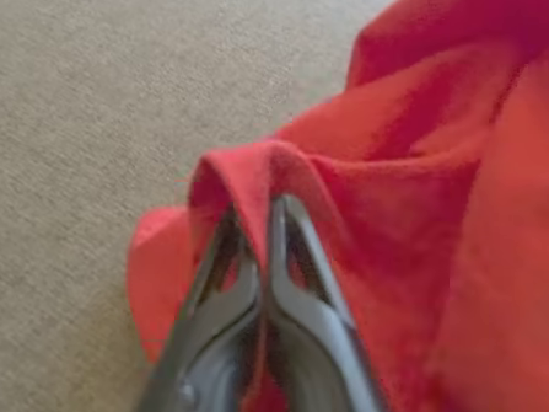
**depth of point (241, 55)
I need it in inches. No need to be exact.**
approx. 8 in

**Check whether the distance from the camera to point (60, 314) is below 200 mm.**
yes

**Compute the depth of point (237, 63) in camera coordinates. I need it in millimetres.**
approx. 207 mm

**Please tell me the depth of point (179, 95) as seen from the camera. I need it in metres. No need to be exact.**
approx. 0.19 m

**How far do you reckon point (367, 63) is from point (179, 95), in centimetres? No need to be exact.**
approx. 8 cm

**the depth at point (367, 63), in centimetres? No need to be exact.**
approx. 13 cm

